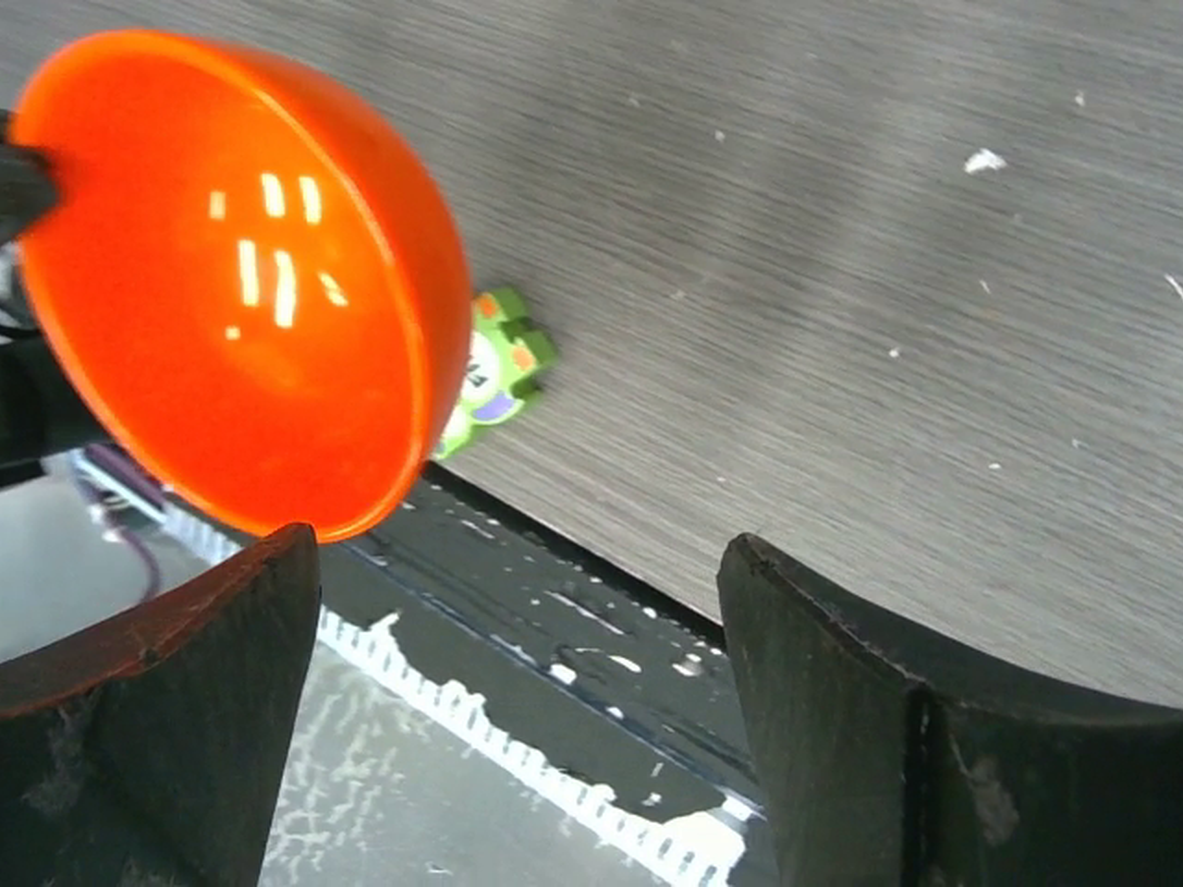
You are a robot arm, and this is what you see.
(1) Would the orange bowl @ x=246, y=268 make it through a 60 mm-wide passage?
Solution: no
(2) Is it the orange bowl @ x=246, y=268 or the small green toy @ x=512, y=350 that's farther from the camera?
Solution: the small green toy
